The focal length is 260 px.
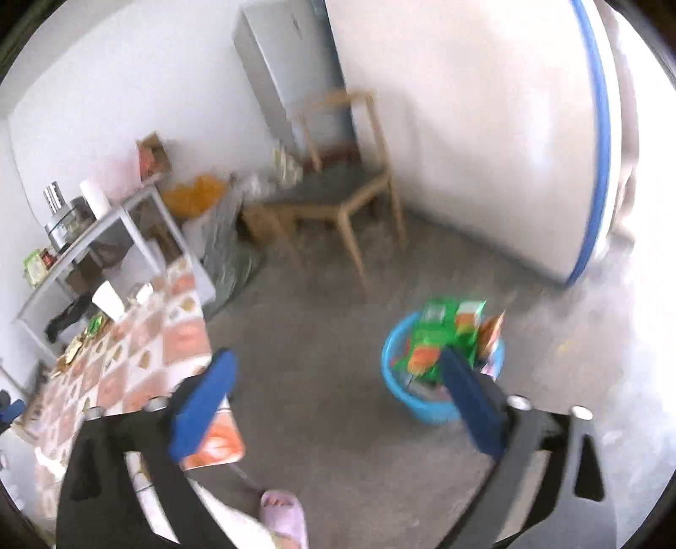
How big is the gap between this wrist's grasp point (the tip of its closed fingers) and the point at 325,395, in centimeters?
66.5

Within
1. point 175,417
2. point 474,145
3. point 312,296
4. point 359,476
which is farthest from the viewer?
point 312,296

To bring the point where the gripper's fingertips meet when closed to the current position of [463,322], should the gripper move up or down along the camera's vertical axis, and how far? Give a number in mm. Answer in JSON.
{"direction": "down", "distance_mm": 55}

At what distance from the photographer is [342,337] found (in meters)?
0.874

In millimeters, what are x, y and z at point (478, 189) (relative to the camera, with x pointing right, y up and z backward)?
(583, 366, -897)

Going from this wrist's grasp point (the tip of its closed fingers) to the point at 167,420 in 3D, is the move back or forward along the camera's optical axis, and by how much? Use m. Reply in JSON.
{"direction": "back", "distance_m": 0.070}

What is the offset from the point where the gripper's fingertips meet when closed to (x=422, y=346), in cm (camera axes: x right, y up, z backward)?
(18.8, -10.8, -40.1)

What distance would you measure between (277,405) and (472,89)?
1259 millimetres

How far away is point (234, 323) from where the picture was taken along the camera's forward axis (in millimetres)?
1118

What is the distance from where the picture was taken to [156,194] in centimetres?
120.1

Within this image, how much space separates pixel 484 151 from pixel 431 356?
0.774m

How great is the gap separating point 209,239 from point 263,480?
1253 millimetres

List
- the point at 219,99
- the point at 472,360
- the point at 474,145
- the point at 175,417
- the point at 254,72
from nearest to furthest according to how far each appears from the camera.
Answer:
the point at 175,417
the point at 472,360
the point at 474,145
the point at 254,72
the point at 219,99

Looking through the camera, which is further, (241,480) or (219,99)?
(219,99)

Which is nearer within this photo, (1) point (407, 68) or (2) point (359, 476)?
(2) point (359, 476)

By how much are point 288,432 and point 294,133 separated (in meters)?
1.640

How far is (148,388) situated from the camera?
266mm

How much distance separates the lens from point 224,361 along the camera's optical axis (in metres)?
0.104

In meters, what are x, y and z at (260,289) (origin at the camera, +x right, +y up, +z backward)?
(-0.368, -0.050, -1.258)

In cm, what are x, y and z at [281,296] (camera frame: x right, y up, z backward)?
(-24.4, -7.7, -116.4)

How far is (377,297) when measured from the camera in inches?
38.17

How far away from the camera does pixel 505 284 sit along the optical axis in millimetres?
796

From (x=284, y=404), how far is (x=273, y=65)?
1.820 meters

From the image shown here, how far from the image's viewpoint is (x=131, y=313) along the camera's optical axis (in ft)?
1.572

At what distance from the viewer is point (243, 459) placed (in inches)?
23.69

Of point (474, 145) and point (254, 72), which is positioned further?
point (254, 72)

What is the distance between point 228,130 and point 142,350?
81.57 inches
